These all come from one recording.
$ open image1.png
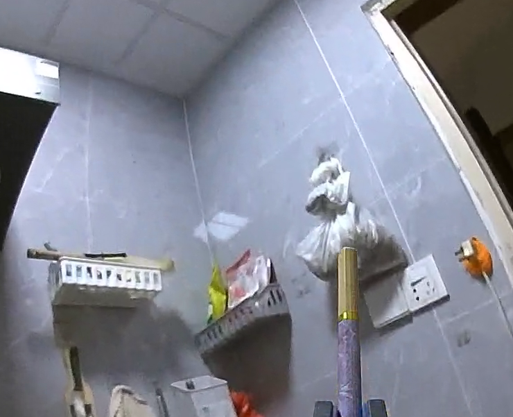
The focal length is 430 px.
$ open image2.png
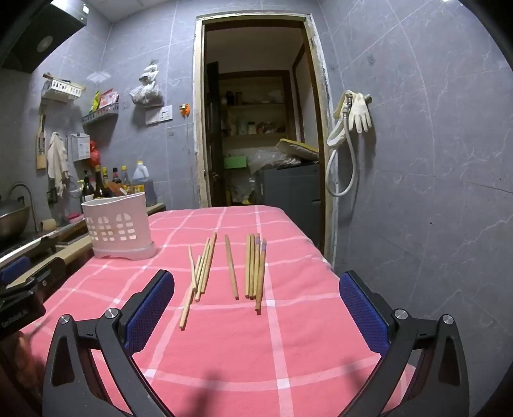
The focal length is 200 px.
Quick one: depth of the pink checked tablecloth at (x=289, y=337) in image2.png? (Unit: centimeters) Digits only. 16.0
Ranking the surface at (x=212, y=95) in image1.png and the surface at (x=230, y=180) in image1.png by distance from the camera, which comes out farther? surface at (x=212, y=95) in image1.png
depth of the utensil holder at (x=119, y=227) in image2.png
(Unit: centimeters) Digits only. 33.3
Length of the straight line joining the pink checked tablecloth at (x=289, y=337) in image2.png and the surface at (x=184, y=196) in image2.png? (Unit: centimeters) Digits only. 100.2
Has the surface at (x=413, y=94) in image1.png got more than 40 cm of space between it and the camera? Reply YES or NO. YES
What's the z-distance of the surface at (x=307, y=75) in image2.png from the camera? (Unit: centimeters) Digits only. 150.3
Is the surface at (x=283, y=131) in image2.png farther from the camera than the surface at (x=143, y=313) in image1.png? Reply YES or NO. YES
